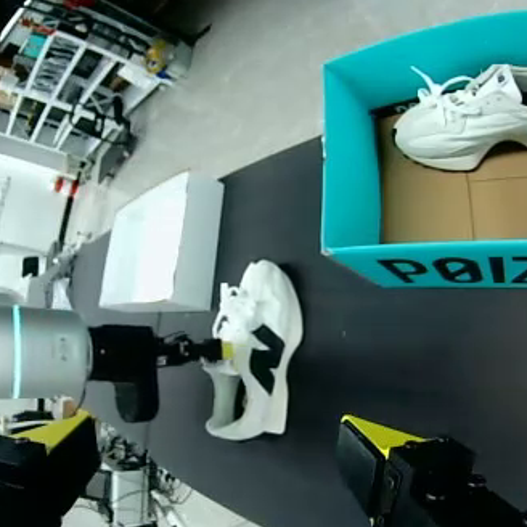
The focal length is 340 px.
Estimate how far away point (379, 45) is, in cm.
30.5
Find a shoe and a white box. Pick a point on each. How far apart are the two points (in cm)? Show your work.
Shoe: at (257, 323), depth ≈ 51.1 cm
White box: at (161, 259), depth ≈ 88.2 cm
Difference in the image plane ≈ 25.5 cm
Depth difference = 88.2 − 51.1 = 37.1 cm
Distance = √(difference in the image plane² + depth difference²) = √(25.5² + 37.1²) = 45.0 cm
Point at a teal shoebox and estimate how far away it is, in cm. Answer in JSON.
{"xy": [371, 79], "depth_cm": 37.2}
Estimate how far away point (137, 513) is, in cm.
190.5
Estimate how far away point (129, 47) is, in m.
2.447
